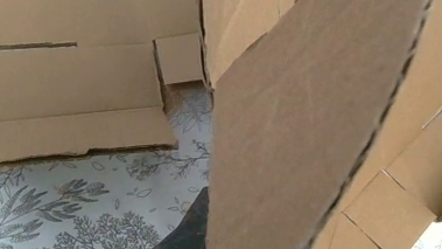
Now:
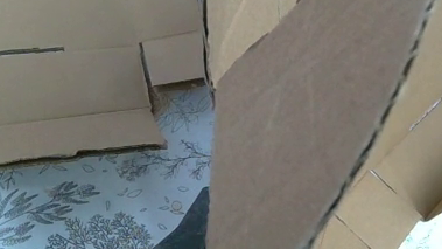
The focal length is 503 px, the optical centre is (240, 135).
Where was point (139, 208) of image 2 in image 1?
[148, 208]
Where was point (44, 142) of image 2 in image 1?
[55, 138]
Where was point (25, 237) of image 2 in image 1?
[33, 235]
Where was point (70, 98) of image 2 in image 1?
[82, 95]
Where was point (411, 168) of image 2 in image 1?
[424, 175]
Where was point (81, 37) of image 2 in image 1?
[94, 33]
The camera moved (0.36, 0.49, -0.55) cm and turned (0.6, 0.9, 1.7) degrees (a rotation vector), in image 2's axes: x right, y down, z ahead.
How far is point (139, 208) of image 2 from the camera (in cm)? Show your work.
In image 1: (148, 208)
Lens distortion: small
With the camera's turn undone = (148, 208) rotated by (-0.6, -0.9, -1.7) degrees = (142, 216)
Shift in y = 216 − 208 = 8 px, too small to triangulate
Depth ≈ 36.4 cm
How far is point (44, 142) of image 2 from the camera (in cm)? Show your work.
In image 1: (55, 138)
Lens distortion: small
With the camera's turn undone = (55, 138) rotated by (-0.6, -0.9, -1.7) degrees = (46, 149)
Shift in y = 149 − 142 = 7 px, too small to triangulate
Depth ≈ 35.4 cm
